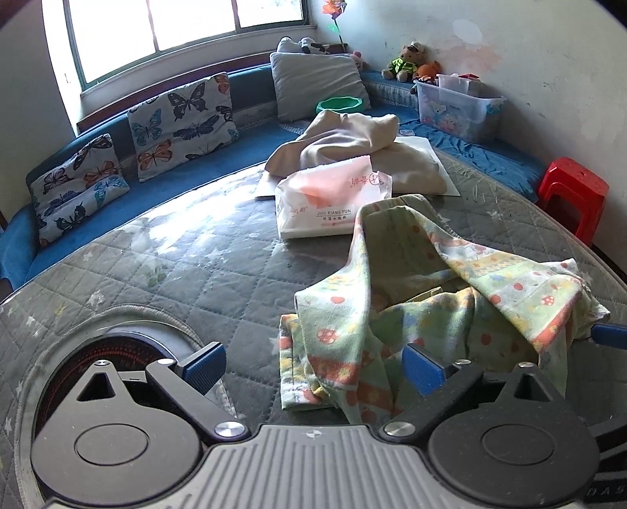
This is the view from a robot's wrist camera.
[INFO] the pink-white tissue pack @ <333, 200> aperture needed: 0.076 m.
[INFO] the grey quilted table cover @ <176, 266> z-depth: 0.320 m.
[INFO] spatial distance the beige garment @ <353, 145> to the green bowl @ <339, 104>: 1.340 m.
[INFO] the pink-white tissue pack @ <333, 200> estimated length: 0.131 m.
